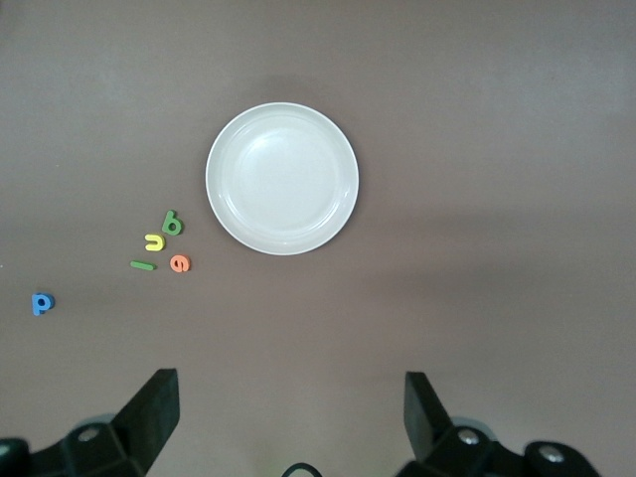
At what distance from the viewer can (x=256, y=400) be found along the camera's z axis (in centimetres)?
61.0

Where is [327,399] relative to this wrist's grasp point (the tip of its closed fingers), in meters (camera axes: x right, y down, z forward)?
(0.022, 0.196, 0.449)

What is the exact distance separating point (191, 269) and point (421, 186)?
0.35 metres

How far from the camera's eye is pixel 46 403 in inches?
23.78

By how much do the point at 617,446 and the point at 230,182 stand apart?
764mm

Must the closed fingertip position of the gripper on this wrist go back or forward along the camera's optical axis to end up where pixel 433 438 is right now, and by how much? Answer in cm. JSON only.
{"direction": "back", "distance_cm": 5.1}

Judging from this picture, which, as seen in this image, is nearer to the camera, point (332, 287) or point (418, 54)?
point (418, 54)

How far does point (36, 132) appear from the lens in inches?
19.70

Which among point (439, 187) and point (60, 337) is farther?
point (60, 337)

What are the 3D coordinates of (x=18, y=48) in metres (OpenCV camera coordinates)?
(-0.376, -0.239, 0.475)

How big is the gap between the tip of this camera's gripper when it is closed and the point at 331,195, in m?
0.38

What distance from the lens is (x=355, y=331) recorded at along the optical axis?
58.4 centimetres

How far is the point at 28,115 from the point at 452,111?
0.56 m

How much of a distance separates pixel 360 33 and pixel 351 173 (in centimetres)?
17.4

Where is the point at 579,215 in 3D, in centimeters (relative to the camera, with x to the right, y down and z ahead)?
(37.1, -3.6, 54.6)

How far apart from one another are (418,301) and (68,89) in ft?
1.82

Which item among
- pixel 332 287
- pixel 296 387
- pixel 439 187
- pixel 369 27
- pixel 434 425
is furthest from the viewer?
pixel 296 387

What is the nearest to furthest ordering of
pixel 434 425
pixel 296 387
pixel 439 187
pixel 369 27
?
1. pixel 434 425
2. pixel 369 27
3. pixel 439 187
4. pixel 296 387

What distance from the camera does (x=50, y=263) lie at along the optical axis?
546 millimetres

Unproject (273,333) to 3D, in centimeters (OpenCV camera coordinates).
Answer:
(-7.1, 14.1, 58.1)

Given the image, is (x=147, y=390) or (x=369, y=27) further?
(x=369, y=27)

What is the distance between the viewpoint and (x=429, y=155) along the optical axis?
52.0 cm

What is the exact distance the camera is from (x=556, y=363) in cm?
60.4

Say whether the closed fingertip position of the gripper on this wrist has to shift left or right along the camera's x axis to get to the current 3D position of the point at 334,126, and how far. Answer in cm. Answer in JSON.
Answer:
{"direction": "right", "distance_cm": 2.8}

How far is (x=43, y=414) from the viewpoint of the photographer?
60.9 cm

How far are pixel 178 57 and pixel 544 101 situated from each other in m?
0.48

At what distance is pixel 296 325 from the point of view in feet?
1.90
